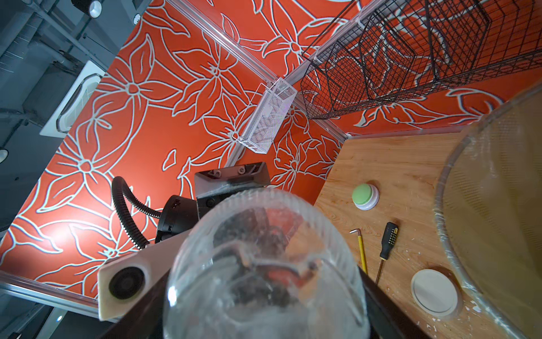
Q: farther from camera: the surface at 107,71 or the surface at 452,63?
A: surface at 107,71
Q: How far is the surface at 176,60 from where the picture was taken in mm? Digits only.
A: 715
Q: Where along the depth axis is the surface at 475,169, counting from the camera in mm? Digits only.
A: 225
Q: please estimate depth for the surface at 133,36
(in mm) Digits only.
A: 669
